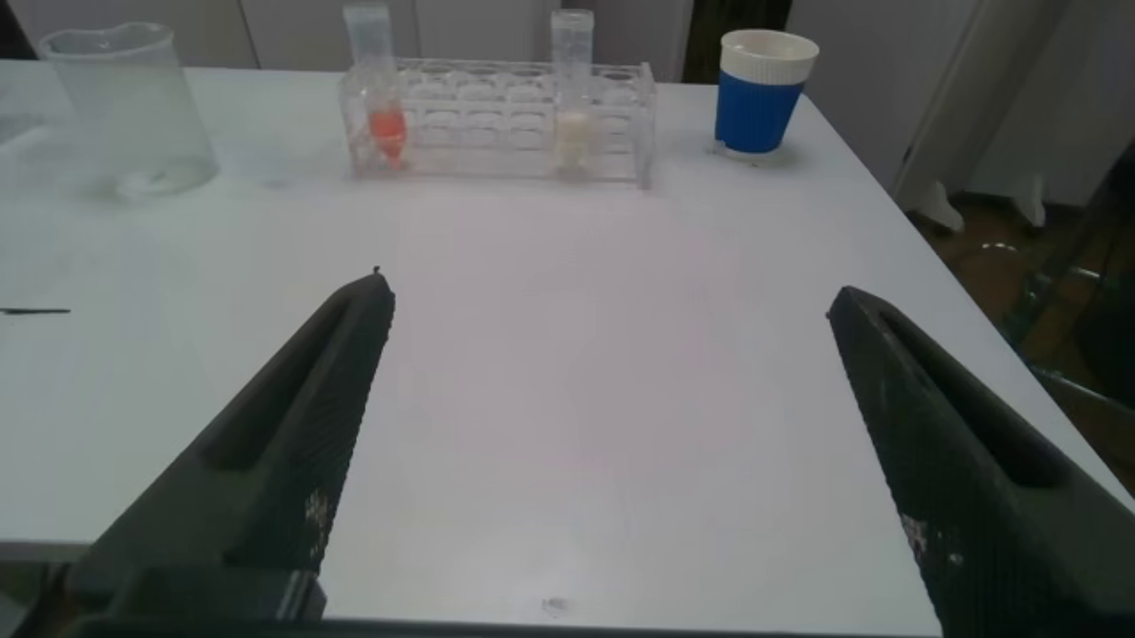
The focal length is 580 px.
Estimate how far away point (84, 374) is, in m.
0.301
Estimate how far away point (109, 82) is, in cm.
38.0
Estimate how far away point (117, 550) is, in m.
0.065
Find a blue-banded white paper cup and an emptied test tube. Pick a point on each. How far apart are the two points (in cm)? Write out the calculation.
Blue-banded white paper cup: pixel (767, 55), depth ~ 47.7 cm
Emptied test tube: pixel (577, 68), depth ~ 42.6 cm
Offset in the image plane ~ 16.3 cm
Depth offset = 47.7 - 42.6 = 5.1 cm
Straight-line distance = sqrt(offset in the image plane**2 + depth offset**2) = sqrt(16.3**2 + 5.1**2) = 17.1 cm
